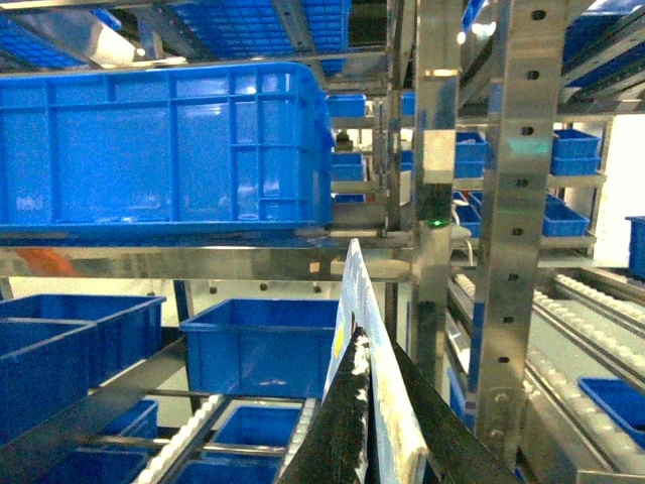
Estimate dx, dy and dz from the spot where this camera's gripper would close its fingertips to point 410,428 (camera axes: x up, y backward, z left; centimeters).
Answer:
(-0.7, 3.3, -0.4)

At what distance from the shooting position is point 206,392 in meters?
0.965

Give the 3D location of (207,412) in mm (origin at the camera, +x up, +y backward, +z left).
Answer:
(-357, -873, 272)

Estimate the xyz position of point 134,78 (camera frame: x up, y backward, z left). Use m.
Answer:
(0.170, -0.398, 0.196)

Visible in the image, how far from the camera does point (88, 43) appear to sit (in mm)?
837

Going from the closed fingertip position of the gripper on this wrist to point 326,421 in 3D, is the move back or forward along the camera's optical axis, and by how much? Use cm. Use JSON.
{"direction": "back", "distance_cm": 3.2}

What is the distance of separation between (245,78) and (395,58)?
0.405m

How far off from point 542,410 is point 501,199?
23.6 centimetres

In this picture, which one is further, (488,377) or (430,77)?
(488,377)

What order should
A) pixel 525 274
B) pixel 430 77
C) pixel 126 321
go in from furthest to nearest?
pixel 126 321 → pixel 525 274 → pixel 430 77

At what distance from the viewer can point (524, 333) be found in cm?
44.1

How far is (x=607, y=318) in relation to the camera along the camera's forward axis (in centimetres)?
92.8

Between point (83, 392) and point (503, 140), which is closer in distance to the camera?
point (503, 140)

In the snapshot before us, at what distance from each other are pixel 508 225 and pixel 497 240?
1.9 centimetres

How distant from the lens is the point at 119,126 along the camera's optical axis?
0.399 metres

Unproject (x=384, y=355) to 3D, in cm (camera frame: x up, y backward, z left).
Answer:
(-2.1, -8.1, -1.0)

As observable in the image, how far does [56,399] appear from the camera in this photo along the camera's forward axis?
0.859 metres

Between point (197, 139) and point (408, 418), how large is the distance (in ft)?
1.243

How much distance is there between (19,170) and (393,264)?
0.390 metres

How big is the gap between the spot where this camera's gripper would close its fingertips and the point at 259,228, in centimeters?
31.9

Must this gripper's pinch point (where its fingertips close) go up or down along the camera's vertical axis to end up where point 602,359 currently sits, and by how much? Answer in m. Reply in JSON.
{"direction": "down", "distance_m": 0.170}

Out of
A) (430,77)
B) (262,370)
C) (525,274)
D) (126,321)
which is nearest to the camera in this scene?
(430,77)

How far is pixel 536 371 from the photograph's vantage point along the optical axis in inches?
24.11

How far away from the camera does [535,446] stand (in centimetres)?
43.8

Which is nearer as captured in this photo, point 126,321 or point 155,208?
point 155,208

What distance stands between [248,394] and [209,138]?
73.0cm

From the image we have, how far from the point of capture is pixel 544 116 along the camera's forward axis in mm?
382
